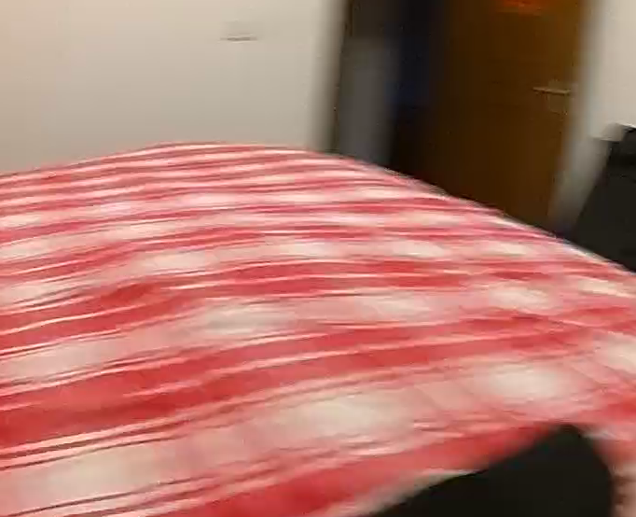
Query: the depth at the spot at column 580, row 225, in feet? A rough figure will do. Write numbers in words.
Result: Seven feet.
Query: Depth to the spot at column 20, row 160, please. Give it in feet. A rough figure will do. Write numbers in words.
Result: Seven feet.
Query: If you measured straight from the spot at column 581, row 81 to the red plaid bed at column 90, row 347 with a ruler, what would you get, in feet? A rough figure will do. Write numbers in words.
Result: Eight feet.
Query: The spot at column 635, row 6 and the red plaid bed at column 90, row 347: which of them is farther from the lens?
Result: The spot at column 635, row 6.
